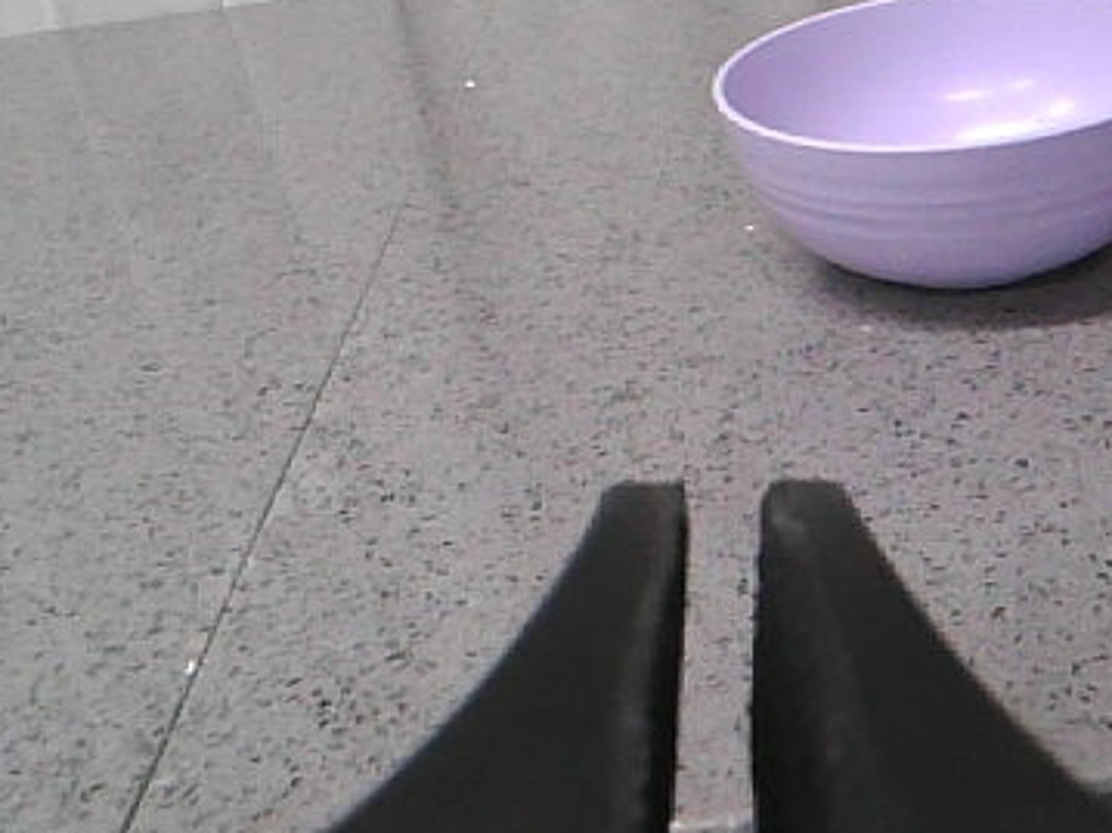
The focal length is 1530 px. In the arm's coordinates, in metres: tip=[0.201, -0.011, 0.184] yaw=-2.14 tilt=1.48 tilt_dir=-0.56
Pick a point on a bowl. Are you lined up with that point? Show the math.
Bowl: pixel (930, 190)
Spot straight below the gripper: (724, 594)
Error right in the image ≈ 0.045 m
Error up in the image ≈ 0.238 m
Image right, in the arm's axes = (cos(yaw), sin(yaw)) = (cos(-2.14), sin(-2.14)) = (-0.539, -0.842)
Image up, in the arm's axes = (-sin(yaw), cos(yaw)) = (0.842, -0.539)
Move = error right × image right + error up × image up = 0.045 × (-0.539, -0.842) + 0.238 × (0.842, -0.539) = (0.176, -0.166) m
Goal = tip + move = (0.201, -0.011) + (0.176, -0.166) = (0.377, -0.177) m
Distance to move = √(0.176² + (-0.166)²) = 0.242 m
Lined up (within 0.02 m)? 0.242 ≥ 0.02, so no
